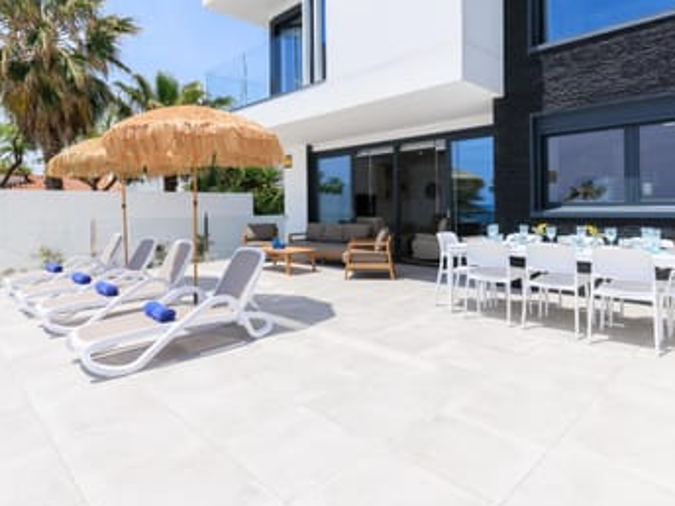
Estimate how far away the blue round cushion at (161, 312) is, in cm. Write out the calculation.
Opposite edges: (144, 305), (175, 319)
Physical size ≈ 34.3 cm
Size in the image = sqrt((175 - 144)^2 + (319 - 305)^2) = 34 px
Focal length ≈ 430 px
Depth = focal length * physical size / size in the image = 430 * 34.3 / 34 = 433.8 cm
